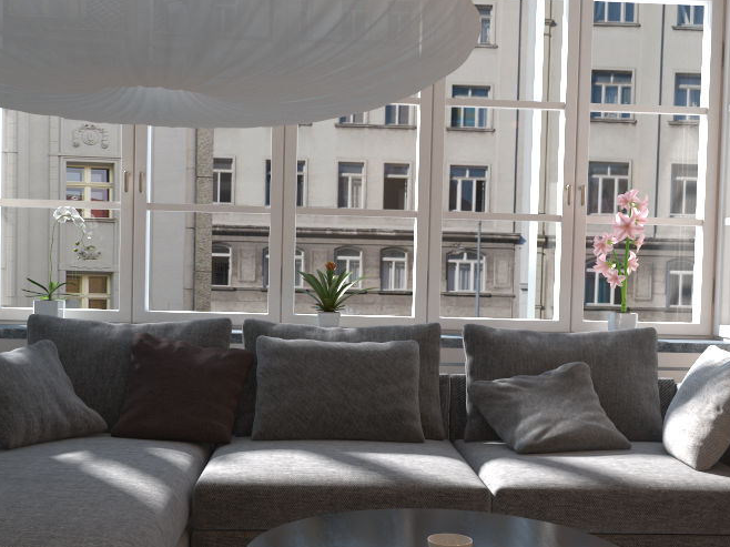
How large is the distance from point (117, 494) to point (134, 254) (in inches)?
77.9

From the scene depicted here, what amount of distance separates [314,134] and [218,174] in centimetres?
654

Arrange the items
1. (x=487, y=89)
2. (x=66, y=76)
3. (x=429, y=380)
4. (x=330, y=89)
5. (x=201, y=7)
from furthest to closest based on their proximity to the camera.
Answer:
1. (x=487, y=89)
2. (x=429, y=380)
3. (x=330, y=89)
4. (x=66, y=76)
5. (x=201, y=7)

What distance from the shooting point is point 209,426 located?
3649mm

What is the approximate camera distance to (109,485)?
9.35ft

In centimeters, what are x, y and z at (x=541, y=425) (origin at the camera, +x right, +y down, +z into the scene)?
(66, 56, 361)

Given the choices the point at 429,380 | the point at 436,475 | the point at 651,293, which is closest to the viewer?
the point at 436,475

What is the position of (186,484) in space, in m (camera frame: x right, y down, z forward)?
(-0.57, 0.68, 3.13)

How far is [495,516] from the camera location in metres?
2.45

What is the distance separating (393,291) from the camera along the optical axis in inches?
2315

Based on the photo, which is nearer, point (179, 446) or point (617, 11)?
point (179, 446)

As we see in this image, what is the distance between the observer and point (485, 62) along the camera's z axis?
57.8 m

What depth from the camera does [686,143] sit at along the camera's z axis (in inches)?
2051

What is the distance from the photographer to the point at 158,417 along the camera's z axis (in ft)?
12.0

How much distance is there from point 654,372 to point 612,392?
23 centimetres

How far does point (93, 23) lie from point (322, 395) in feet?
7.37

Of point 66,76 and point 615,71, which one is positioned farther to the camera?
point 615,71

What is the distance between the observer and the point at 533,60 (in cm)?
5703

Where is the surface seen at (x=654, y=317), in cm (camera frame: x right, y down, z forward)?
(1537, 238, 5207)

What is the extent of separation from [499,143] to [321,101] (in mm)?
56363

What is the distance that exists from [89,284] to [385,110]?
21092mm

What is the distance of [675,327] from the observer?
4.69 meters

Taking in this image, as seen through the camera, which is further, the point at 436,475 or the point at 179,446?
the point at 179,446
